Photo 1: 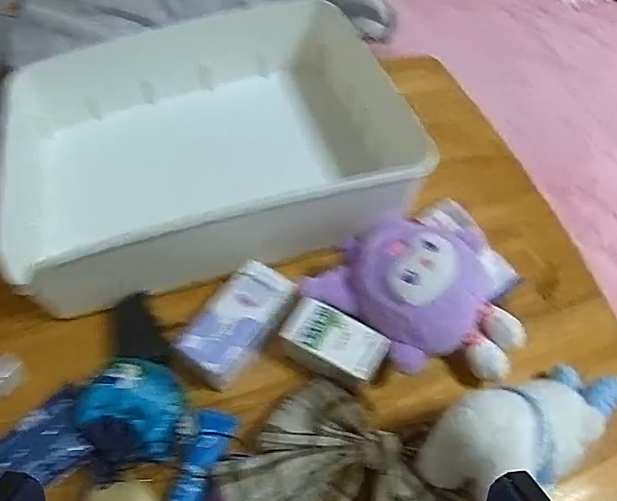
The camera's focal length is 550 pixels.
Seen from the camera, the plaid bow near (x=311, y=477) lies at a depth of 0.305 m.
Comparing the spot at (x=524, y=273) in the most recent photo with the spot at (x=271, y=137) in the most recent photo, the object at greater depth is the spot at (x=271, y=137) in the most recent photo.
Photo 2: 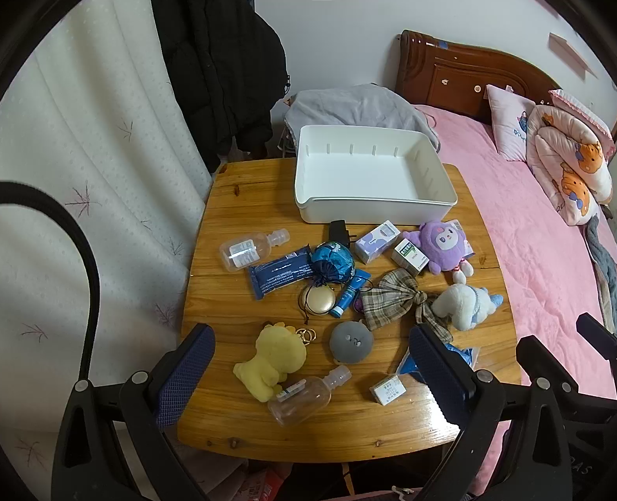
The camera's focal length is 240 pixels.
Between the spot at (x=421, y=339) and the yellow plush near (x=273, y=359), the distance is 0.269 m.
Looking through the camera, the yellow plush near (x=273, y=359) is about 0.315 m away.
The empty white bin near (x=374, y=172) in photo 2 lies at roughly 0.543 m from the camera.
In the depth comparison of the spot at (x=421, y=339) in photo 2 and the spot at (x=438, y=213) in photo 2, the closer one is the spot at (x=421, y=339) in photo 2.
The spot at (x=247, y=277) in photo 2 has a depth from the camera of 0.425 m.
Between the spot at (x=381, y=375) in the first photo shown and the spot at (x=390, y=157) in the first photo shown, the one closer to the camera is the spot at (x=381, y=375) in the first photo shown.
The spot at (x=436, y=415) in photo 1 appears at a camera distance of 0.350 m.
